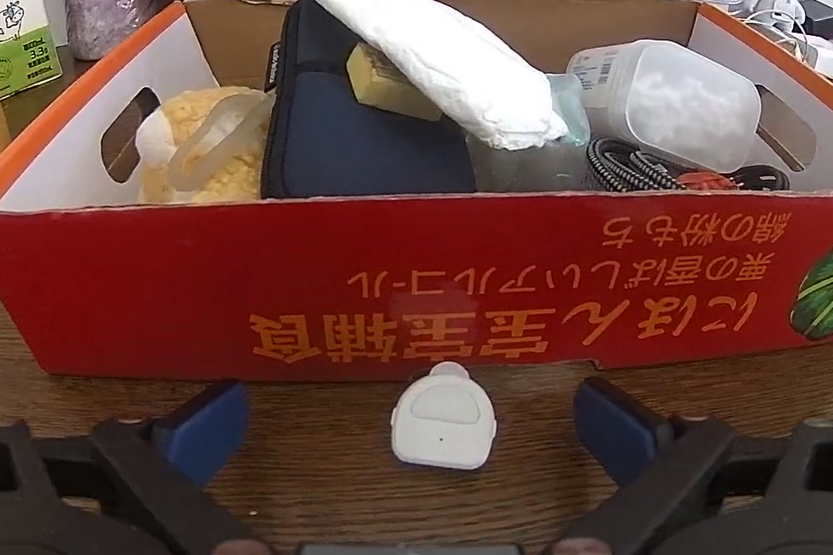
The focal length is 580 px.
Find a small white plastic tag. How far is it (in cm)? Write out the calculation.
Pixel: (444, 426)
Opposite edges: (394, 409), (496, 420)
Size in the image = √((496 − 394)² + (420 − 409)²) = 103 px
Real size ≈ 2.8 cm
Depth = focal length × real size / size in the image = 580 × 2.8 / 103 = 15.8 cm
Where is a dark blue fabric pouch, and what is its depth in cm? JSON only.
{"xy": [362, 142], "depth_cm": 17.0}
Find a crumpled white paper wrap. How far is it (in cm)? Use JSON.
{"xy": [440, 61], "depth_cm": 17.2}
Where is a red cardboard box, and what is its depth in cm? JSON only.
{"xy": [455, 298], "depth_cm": 15.2}
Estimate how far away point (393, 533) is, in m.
0.14
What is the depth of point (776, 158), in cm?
24.7
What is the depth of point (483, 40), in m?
0.21
